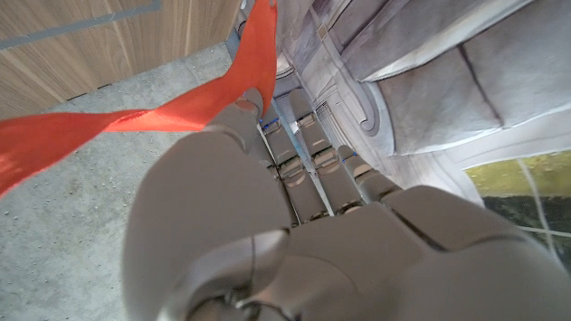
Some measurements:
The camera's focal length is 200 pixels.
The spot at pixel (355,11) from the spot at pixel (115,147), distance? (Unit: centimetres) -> 67.4 centimetres
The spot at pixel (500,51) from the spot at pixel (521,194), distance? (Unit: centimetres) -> 24.5 centimetres
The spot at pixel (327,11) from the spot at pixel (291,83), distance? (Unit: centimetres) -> 25.6 centimetres
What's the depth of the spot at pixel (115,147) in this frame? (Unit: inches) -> 22.0 inches
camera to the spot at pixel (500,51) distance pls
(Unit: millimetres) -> 273 millimetres
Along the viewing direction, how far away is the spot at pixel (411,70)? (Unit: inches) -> 14.9 inches
